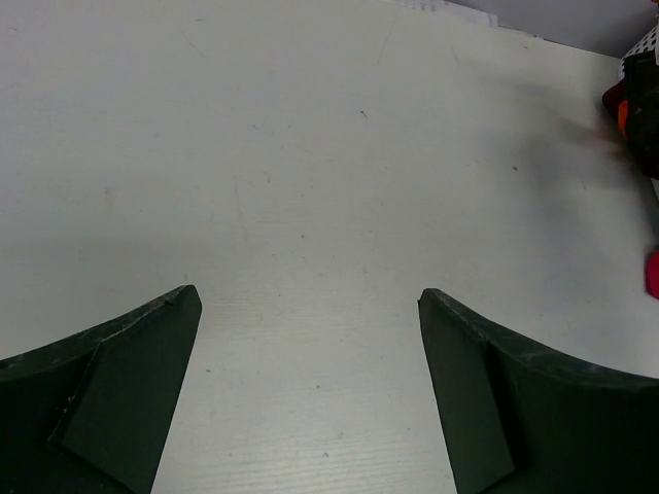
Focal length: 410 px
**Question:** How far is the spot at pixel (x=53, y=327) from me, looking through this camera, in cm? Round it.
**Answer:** 31

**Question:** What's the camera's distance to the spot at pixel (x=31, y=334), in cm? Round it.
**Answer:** 30

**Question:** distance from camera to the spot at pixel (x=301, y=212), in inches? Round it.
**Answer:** 16

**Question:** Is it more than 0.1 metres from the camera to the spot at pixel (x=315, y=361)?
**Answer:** Yes

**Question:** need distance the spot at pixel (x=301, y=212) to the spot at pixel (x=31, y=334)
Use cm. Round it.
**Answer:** 24

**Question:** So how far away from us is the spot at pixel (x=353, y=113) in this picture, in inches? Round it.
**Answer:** 18

